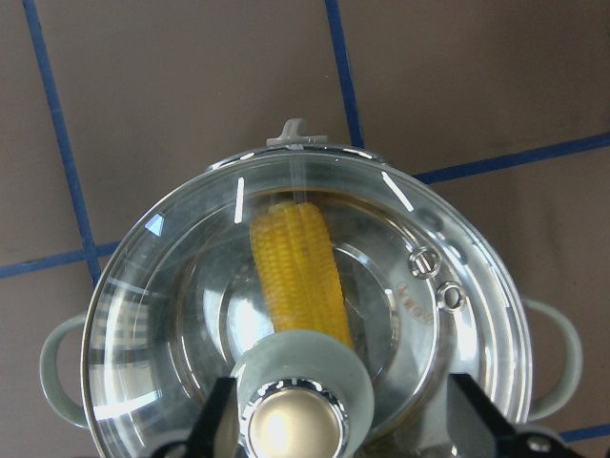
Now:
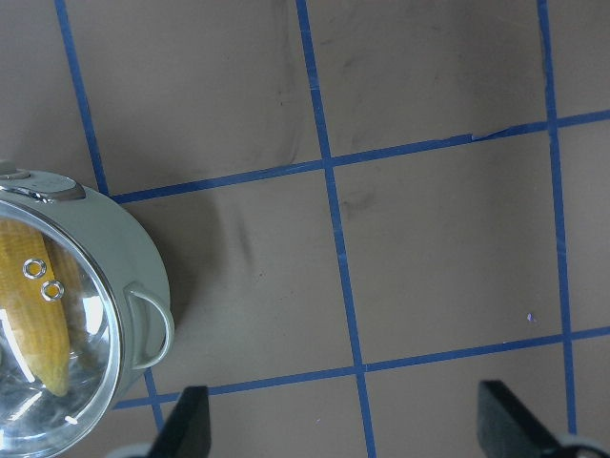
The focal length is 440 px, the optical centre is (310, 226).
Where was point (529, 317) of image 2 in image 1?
out of view
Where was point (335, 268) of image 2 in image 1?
out of view
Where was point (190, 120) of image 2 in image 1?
[485, 77]
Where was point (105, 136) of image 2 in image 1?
[370, 104]
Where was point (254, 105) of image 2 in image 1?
[574, 53]
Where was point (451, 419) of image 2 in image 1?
out of view
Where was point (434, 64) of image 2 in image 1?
out of view
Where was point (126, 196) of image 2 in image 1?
hidden
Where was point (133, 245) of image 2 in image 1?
hidden
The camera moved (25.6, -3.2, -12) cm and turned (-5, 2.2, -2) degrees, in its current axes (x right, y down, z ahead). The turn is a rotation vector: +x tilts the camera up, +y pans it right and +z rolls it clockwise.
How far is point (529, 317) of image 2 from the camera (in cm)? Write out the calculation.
In image 1: out of view, so can't triangulate
Depth by eye ≈ 49.0 cm
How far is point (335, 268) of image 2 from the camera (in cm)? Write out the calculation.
In image 1: out of view, so can't triangulate
Depth by eye ≈ 48.5 cm
